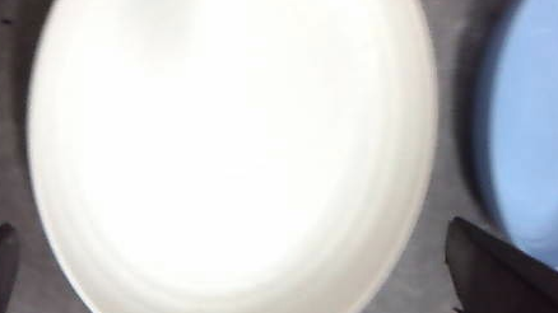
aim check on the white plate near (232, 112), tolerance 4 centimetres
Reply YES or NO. YES
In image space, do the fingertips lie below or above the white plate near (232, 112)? In the frame, the fingertips are below the white plate near (232, 112).
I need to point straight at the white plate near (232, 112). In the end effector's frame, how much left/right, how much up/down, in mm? The sideways and vertical offset from the gripper's axis to the white plate near (232, 112) is 2 millimetres to the left and 25 millimetres down.
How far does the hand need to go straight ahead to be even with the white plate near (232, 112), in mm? Along where the gripper points, the separation between its tips and the white plate near (232, 112) is 134 millimetres.
